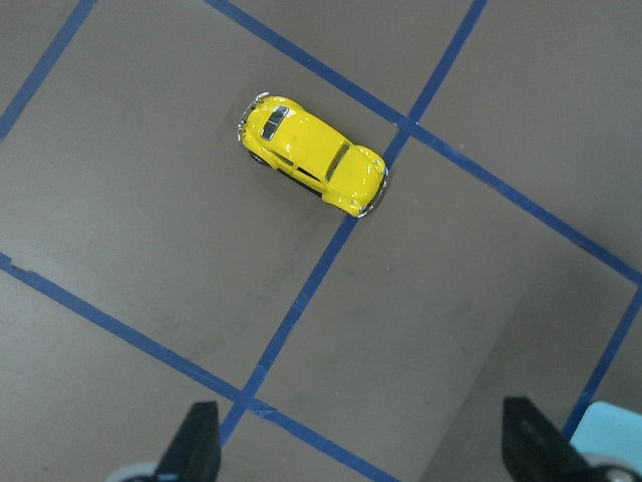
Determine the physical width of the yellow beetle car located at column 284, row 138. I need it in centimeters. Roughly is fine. Approximately 5 cm.
